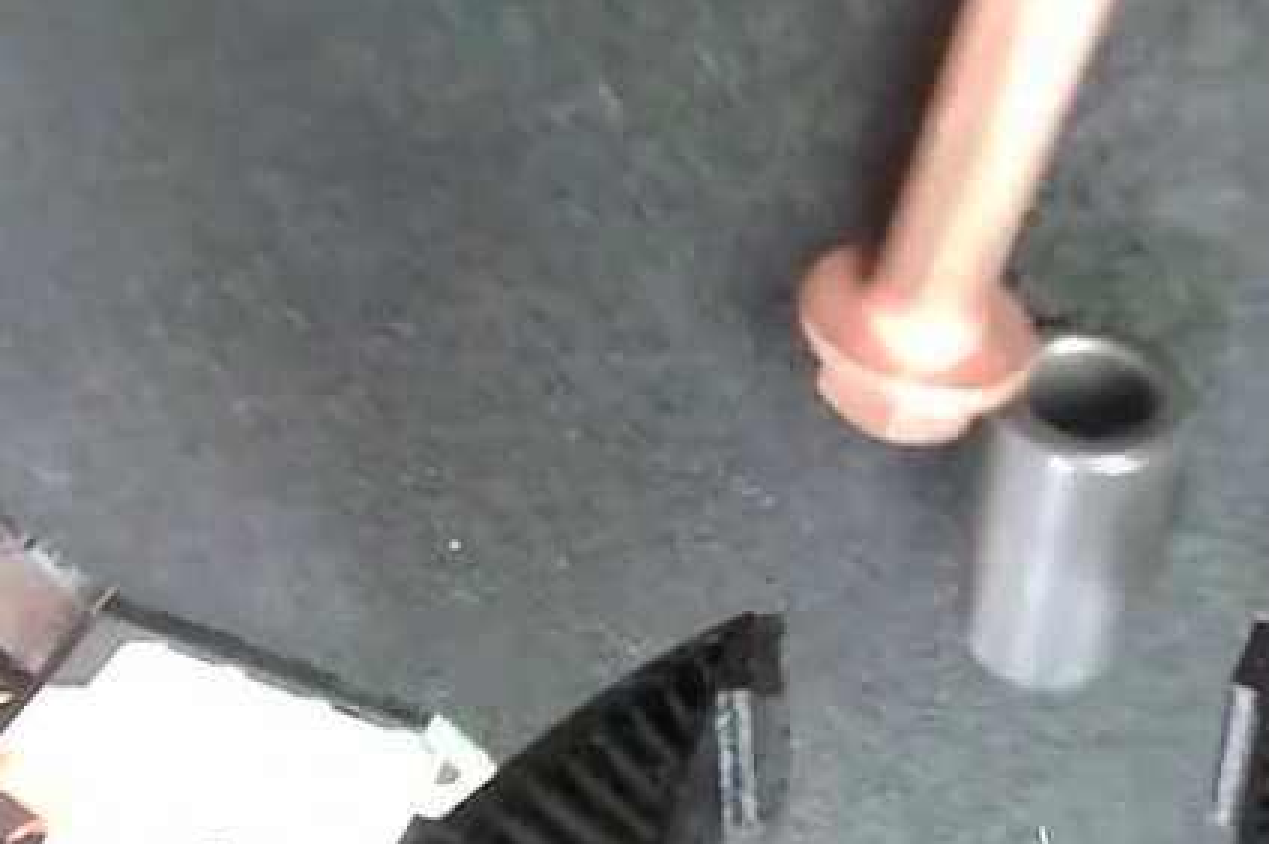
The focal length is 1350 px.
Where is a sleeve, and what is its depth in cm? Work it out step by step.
Pixel: (1069, 513)
Edges: (980, 499), (1166, 526)
Apparent size = √((1166 − 980)² + (526 − 499)²) = 188 px
Actual size ≈ 1.9 cm
Distance from the camera = focal length × actual size / apparent size = 1350 × 1.9 / 188 = 13.6 cm
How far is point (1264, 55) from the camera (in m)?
0.111
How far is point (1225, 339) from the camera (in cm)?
13.0
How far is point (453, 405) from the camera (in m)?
0.165
